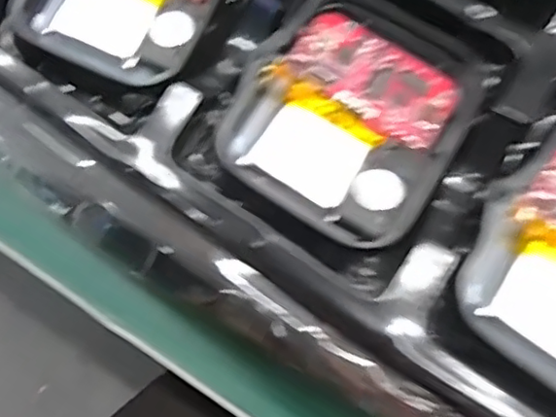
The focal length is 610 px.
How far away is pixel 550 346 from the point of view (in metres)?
0.106

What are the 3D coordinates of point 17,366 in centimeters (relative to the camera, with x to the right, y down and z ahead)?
(-42.6, 25.6, 99.4)

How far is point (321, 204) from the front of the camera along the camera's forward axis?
10.9 cm

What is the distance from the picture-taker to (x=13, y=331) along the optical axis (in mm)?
994

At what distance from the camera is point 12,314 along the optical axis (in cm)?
99.6

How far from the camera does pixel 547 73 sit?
0.111 metres

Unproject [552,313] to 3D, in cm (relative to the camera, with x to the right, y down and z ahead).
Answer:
(4.4, 1.7, 10.6)

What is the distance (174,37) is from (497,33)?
0.060m

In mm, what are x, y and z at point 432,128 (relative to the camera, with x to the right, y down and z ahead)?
(28, -15, 113)

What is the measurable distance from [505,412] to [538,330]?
0.016m

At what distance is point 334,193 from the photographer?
110 millimetres

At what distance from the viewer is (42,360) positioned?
1.003 metres

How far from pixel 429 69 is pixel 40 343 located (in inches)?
39.96

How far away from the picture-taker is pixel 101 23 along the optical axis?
11.5cm

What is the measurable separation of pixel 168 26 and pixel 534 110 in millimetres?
68

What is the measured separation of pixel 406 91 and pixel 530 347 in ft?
0.156

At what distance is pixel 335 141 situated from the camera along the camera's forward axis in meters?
0.112
